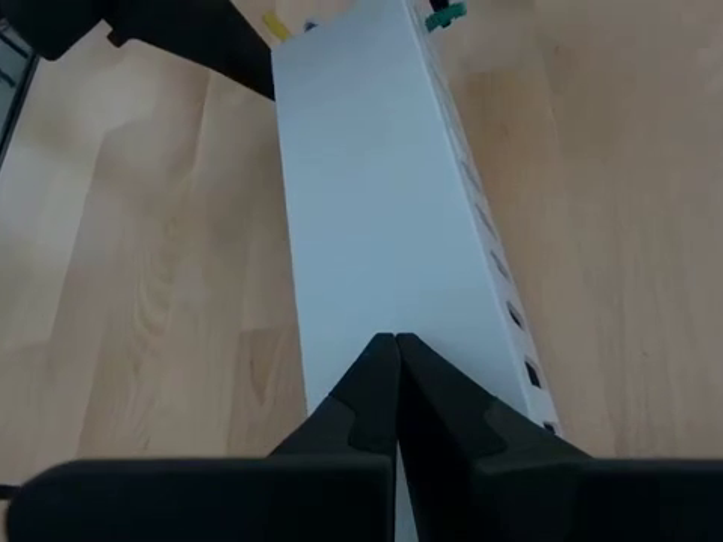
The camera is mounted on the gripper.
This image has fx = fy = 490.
Question: Of the spot at pixel <583, 341> and the spot at pixel <443, 258>, which one is farther from the camera?
Answer: the spot at pixel <583, 341>

Question: need distance the spot at pixel <583, 341> to the spot at pixel <115, 194>
Measure in millimeters.
Answer: 259 millimeters

Question: How far is the spot at pixel <711, 482> located from the spot at pixel <121, 112>? Measure in millimeters.
Answer: 352 millimeters

Question: Tell me how far into the scene the spot at pixel <371, 411> sits, measured from the camera. Measure in millimeters.
Answer: 70 millimeters

Question: The spot at pixel <711, 482> and the spot at pixel <277, 330>: which is further from the camera?
Answer: the spot at pixel <277, 330>

Question: Give me the range from the camera to the spot at pixel <115, 194>. Measure in millimeters.
Answer: 282 millimeters

